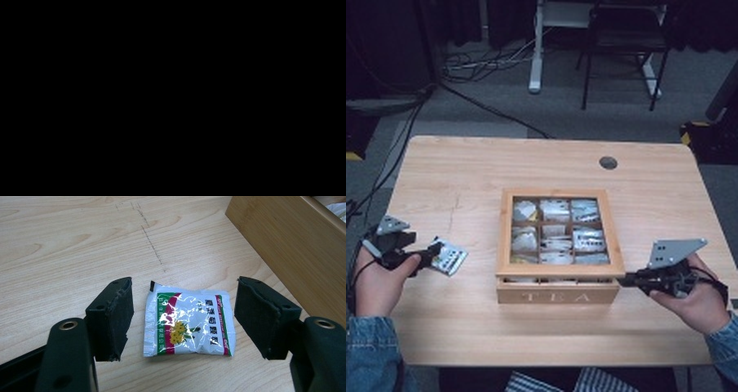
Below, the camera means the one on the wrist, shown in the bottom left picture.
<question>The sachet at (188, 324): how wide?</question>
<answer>roughly 82 mm</answer>
